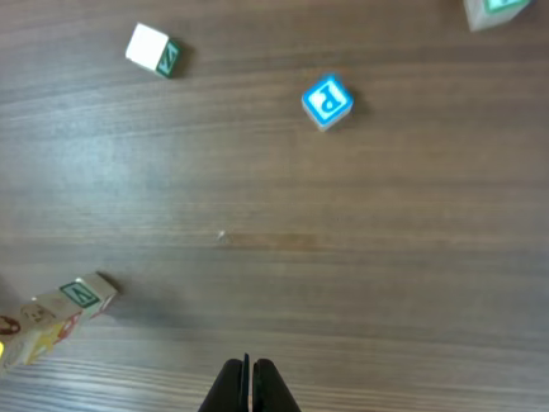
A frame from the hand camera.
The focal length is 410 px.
Prompt: Before I do anything, I need to know how wide the blue cube near (327, 99) is.
Response: 1.3 inches.

Prompt: Find the depth of the white cube near (154, 51).
Response: 13.5 inches.

Prompt: Work out how far the blue cube near (327, 99) is from the camera's viewpoint.
Response: 12.7 inches.

Prompt: the white cube near (154, 51), width
Response: 1.6 inches.

